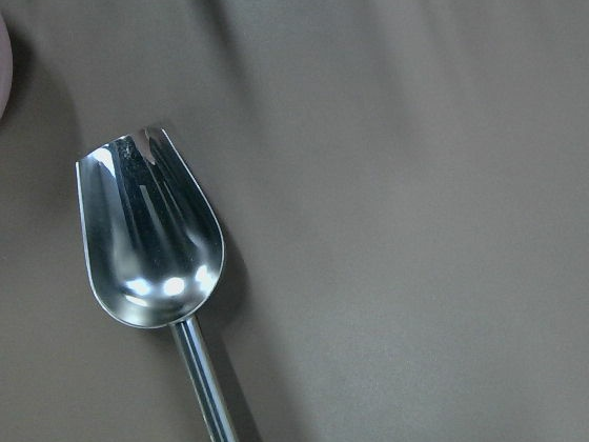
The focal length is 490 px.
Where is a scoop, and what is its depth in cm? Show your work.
Pixel: (155, 250)
Edges: (96, 297), (216, 283)
Apparent span = √((216 − 96)² + (297 − 283)²) = 121 px
Actual span ≈ 8.4 cm
Distance = focal length × actual span / apparent span = 490 × 8.4 / 121 = 34.0 cm
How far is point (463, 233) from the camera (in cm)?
37.8
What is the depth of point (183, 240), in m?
0.348
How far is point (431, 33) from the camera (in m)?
0.377
